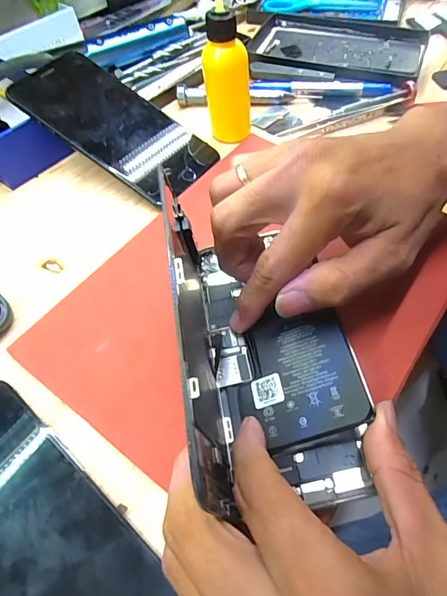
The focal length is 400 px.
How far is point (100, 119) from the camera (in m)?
0.310
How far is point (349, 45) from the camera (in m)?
0.425
